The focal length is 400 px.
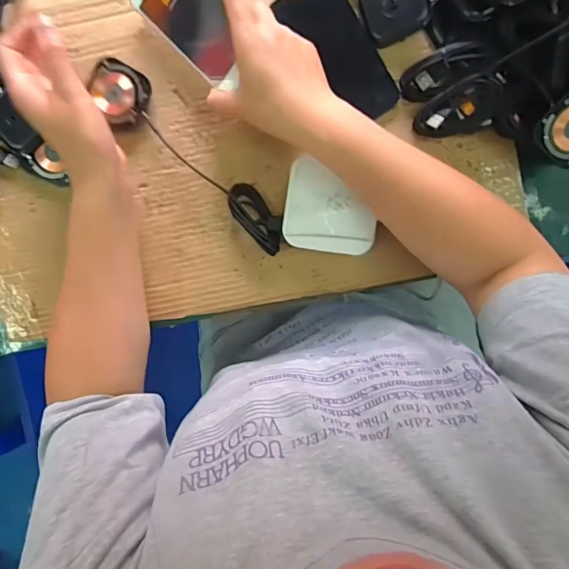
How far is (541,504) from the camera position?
215 mm

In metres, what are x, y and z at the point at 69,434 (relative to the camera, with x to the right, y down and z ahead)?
(-0.178, 0.124, 0.329)

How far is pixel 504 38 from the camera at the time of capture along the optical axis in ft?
1.19

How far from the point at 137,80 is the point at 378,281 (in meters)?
0.31

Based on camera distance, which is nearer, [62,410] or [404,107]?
[62,410]

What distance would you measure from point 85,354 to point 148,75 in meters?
0.28

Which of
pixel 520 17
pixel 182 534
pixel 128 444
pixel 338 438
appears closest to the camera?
pixel 182 534

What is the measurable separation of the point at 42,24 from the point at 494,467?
438mm

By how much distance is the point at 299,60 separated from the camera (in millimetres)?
329

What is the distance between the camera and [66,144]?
313 mm

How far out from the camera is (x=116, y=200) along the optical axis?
0.34 meters

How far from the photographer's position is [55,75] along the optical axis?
0.985ft

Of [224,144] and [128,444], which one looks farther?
[224,144]

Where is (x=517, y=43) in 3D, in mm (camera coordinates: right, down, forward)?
(207, -215, 355)

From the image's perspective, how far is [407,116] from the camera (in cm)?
39.8

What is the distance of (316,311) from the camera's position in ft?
1.58

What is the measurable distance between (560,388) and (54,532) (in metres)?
0.35

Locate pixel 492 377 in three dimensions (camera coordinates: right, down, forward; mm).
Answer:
(153, 68, 295)

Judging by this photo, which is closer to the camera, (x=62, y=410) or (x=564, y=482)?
(x=564, y=482)

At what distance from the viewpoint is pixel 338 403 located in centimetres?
31.5

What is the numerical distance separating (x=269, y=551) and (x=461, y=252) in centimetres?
25.9

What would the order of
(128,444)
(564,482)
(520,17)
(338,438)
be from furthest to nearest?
(520,17) → (128,444) → (338,438) → (564,482)

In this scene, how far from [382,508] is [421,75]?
37.3 cm
